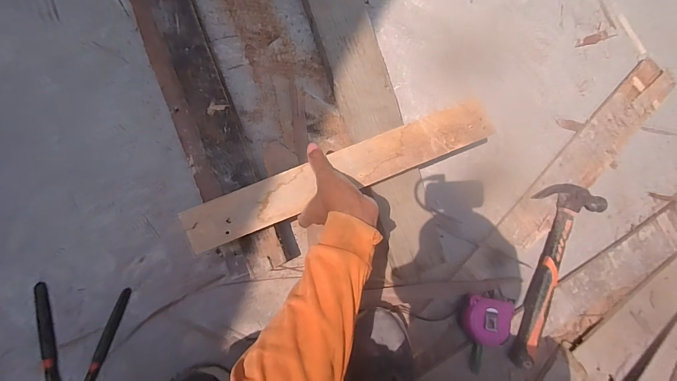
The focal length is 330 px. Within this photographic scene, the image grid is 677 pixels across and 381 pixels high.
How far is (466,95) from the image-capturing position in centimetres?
58.6

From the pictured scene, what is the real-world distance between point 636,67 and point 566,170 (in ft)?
0.813

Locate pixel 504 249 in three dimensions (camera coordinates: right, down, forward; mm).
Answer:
(294, 105, 582)

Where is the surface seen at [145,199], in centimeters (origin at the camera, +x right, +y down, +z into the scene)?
(-31.1, 1.4, 54.8)

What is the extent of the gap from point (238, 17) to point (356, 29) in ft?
0.659

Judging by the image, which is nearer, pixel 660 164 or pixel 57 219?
pixel 57 219

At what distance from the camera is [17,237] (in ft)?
1.738

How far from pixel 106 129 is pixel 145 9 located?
196 mm

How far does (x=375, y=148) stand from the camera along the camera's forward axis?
0.484 m

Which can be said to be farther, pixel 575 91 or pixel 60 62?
pixel 575 91

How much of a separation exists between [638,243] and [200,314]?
0.779 m

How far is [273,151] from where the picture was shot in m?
0.549

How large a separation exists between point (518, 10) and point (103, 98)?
726 millimetres

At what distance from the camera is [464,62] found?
588 mm

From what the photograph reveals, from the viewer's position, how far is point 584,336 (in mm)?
594

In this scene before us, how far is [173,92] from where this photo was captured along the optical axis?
53.2 centimetres

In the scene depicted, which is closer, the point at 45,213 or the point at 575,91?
the point at 45,213

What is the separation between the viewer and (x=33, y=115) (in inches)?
20.63

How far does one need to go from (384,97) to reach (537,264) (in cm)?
40.2

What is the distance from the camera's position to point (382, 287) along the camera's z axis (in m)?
0.570

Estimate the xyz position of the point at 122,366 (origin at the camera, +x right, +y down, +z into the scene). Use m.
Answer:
(-0.344, 0.280, 0.547)
